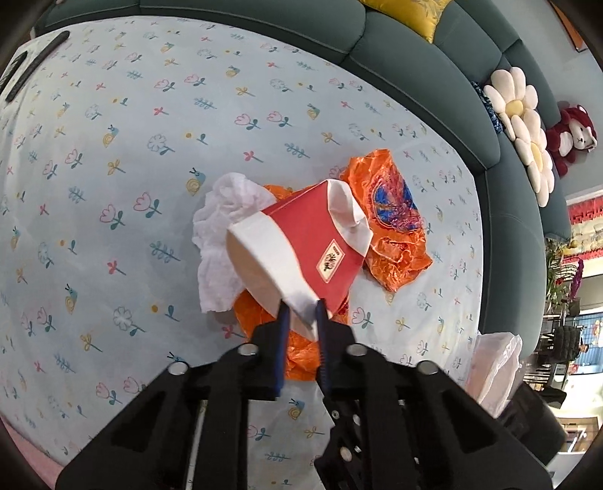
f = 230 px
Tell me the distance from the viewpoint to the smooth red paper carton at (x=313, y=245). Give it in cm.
Looks like 13 cm.
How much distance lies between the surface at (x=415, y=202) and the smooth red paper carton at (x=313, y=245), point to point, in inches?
Looks like 7 in.
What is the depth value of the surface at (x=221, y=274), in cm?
It's 13 cm away.
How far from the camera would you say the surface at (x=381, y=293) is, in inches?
The depth is 8 in.
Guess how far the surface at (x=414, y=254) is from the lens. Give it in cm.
Around 22 cm.
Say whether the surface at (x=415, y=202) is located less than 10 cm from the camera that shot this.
No.
